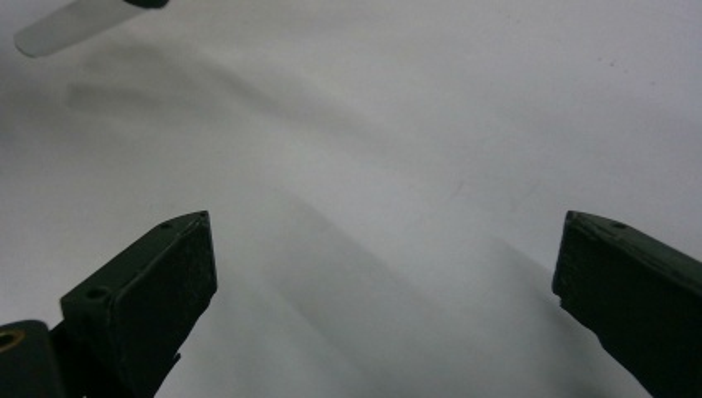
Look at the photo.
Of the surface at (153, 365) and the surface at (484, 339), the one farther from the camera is the surface at (484, 339).
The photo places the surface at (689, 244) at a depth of 10.8 cm.
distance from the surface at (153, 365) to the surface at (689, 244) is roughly 14.6 cm
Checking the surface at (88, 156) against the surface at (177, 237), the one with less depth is the surface at (177, 237).
